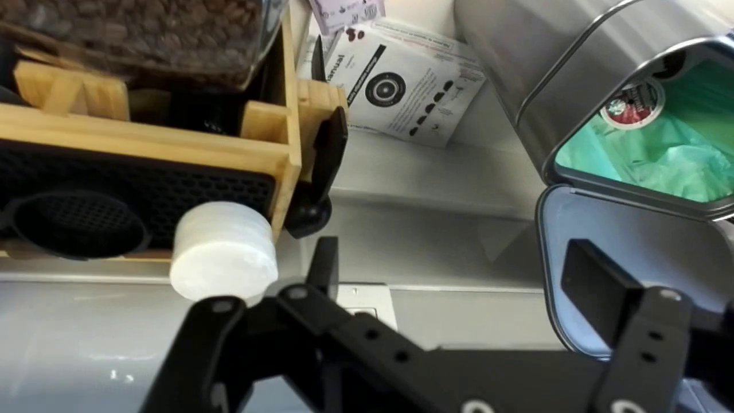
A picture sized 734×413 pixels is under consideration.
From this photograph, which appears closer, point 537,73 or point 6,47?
point 6,47

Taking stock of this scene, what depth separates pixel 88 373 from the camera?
279mm

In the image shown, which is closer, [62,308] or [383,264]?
[62,308]

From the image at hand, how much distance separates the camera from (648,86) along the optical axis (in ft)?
1.20

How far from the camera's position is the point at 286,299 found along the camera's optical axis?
112 millimetres

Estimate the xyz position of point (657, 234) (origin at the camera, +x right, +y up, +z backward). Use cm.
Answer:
(21.6, -2.0, -31.8)

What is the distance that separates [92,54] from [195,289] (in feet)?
0.47

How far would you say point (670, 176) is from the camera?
363 millimetres

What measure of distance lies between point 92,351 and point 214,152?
0.17m

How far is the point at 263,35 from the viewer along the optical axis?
0.696 feet

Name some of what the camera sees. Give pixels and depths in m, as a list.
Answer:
- pod [633,104]: 0.377 m

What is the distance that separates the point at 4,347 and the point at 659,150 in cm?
53.0

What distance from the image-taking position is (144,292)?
0.32 meters

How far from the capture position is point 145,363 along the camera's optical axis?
0.958ft

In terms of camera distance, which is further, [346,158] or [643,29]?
[346,158]

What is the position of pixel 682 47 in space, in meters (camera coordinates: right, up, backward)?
(0.156, 0.080, -0.211)

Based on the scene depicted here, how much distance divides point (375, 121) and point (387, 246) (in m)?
0.15

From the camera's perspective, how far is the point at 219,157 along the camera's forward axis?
0.805 feet
